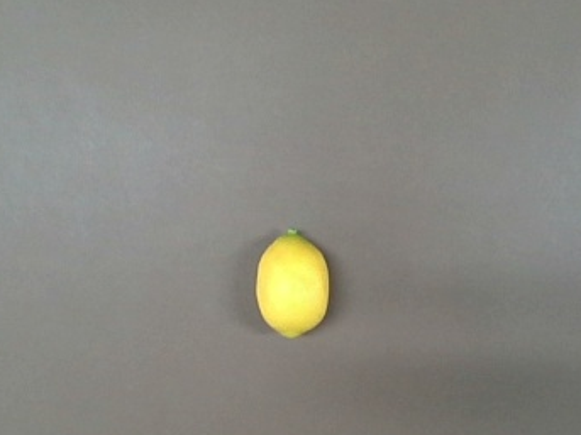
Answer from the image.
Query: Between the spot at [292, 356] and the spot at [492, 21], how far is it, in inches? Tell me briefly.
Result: The Euclidean distance from the spot at [492, 21] to the spot at [292, 356] measures 13.9 inches.
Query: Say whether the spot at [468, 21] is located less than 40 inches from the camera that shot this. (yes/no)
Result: yes
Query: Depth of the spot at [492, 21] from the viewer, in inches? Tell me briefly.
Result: From where the picture was taken, the spot at [492, 21] is about 23.8 inches away.
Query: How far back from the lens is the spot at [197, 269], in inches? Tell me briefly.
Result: The camera sees the spot at [197, 269] at a depth of 23.6 inches.
